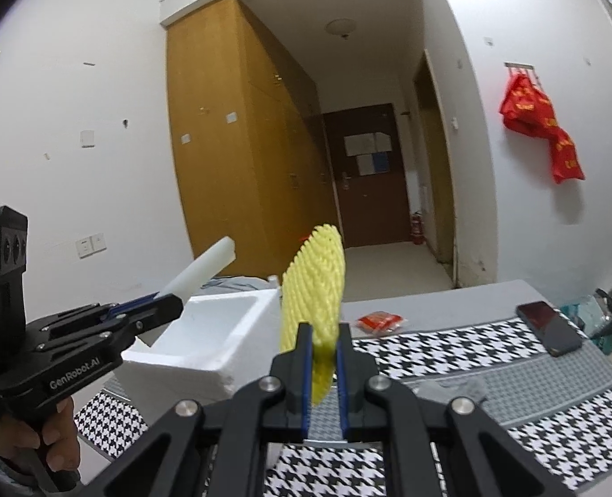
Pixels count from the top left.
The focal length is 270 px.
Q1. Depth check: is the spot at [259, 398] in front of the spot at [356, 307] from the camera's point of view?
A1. Yes

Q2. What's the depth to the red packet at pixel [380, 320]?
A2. Roughly 48.1 cm from the viewpoint.

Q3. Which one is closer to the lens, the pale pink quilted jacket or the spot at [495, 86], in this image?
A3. I don't see any pale pink quilted jacket in this image.

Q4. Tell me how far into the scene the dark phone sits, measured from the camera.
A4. The dark phone sits about 31.1 cm away.

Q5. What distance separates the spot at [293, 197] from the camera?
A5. Somewhere near 212.0 cm.

